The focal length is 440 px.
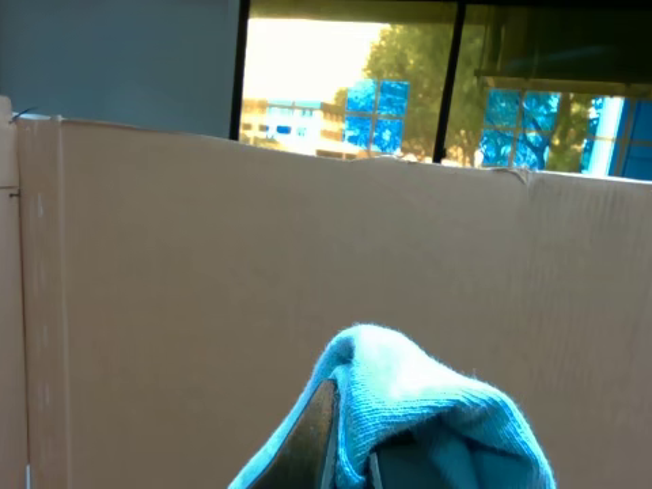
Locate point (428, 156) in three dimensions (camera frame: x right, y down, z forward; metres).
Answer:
(0.509, -0.433, 2.154)

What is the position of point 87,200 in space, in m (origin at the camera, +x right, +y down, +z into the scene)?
(-0.351, -0.065, 0.674)

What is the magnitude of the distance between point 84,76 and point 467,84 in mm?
2085

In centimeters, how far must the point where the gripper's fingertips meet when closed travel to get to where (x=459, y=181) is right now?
42.9

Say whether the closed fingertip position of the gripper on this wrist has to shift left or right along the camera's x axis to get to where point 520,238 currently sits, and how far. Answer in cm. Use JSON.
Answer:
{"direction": "right", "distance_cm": 21.1}

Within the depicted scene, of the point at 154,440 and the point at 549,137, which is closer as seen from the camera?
the point at 154,440

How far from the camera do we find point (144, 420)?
0.72m

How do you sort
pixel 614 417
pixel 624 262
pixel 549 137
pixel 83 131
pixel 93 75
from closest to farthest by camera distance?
1. pixel 624 262
2. pixel 614 417
3. pixel 83 131
4. pixel 549 137
5. pixel 93 75

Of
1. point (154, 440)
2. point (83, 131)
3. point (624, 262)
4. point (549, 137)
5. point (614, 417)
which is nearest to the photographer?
point (624, 262)

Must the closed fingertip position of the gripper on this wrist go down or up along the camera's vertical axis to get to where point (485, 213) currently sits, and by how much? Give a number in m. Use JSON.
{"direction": "up", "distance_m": 0.068}

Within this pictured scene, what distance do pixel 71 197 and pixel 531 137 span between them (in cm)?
193.5

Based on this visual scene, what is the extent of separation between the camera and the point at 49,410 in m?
0.81

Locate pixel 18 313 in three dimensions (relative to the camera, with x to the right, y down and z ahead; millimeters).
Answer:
(-523, 117, 782)

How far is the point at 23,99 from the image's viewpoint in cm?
268.8

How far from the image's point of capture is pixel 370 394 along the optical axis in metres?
0.08

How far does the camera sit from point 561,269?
1.541 ft

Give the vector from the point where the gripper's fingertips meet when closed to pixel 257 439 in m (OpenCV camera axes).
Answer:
(-0.105, 0.253, 0.559)

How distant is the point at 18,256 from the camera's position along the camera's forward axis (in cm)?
75.6

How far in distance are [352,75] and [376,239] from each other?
186.5 centimetres

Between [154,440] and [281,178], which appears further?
[154,440]

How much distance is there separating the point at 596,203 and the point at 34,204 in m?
0.79

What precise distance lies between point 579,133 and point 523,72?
38.0 cm

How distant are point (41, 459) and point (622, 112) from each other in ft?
7.67

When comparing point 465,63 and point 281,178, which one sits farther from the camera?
point 465,63

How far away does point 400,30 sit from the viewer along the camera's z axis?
6.854 feet

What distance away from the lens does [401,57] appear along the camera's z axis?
211.0 centimetres

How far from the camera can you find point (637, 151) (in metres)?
1.88
